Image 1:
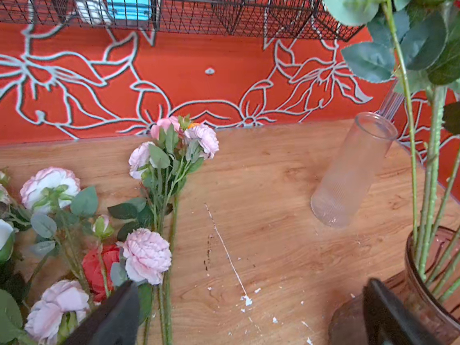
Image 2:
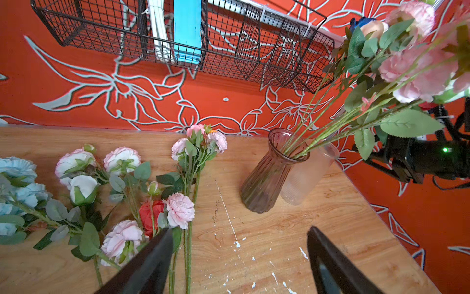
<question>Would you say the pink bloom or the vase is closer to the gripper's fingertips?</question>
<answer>the pink bloom</answer>
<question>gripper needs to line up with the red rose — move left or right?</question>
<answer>left</answer>
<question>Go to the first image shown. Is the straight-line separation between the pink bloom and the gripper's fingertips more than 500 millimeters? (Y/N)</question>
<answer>N</answer>
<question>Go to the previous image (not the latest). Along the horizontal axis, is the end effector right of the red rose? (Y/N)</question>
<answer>Y</answer>
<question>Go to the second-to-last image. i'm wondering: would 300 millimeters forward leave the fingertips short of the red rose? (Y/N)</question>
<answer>N</answer>
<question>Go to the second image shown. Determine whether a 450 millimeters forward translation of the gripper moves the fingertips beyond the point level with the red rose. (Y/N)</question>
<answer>Y</answer>
